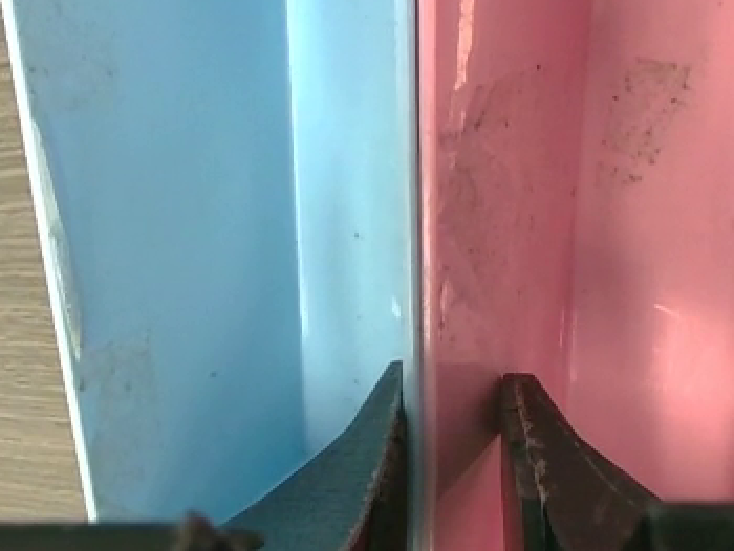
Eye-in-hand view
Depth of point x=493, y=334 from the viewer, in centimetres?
Point x=493, y=334 appears at a camera distance of 14cm.
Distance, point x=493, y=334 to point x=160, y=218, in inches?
The real-world distance between point x=493, y=334 and point x=160, y=218 is approximately 3in.
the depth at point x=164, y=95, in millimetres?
The camera sees point x=164, y=95 at a depth of 168mm.
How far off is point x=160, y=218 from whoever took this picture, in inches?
The range from the camera to point x=160, y=218 is 7in.
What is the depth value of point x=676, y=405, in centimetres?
Point x=676, y=405 has a depth from the camera of 17cm.
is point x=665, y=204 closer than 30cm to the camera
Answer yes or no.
yes
